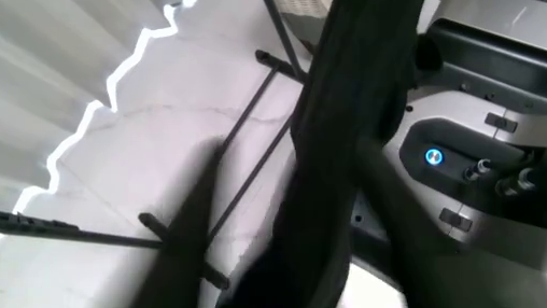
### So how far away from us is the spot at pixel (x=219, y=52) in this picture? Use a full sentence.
The range from the camera to the spot at pixel (x=219, y=52) is 137cm.

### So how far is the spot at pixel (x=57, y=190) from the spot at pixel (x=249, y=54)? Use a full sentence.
The spot at pixel (x=57, y=190) and the spot at pixel (x=249, y=54) sit about 91cm from each other.

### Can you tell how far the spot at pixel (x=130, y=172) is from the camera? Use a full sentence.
From the lens, the spot at pixel (x=130, y=172) is about 129cm away.

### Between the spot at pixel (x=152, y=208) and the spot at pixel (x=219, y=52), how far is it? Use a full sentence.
The direct distance between the spot at pixel (x=219, y=52) and the spot at pixel (x=152, y=208) works out to 64cm.

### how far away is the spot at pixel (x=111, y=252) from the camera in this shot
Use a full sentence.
The range from the camera to the spot at pixel (x=111, y=252) is 120cm.

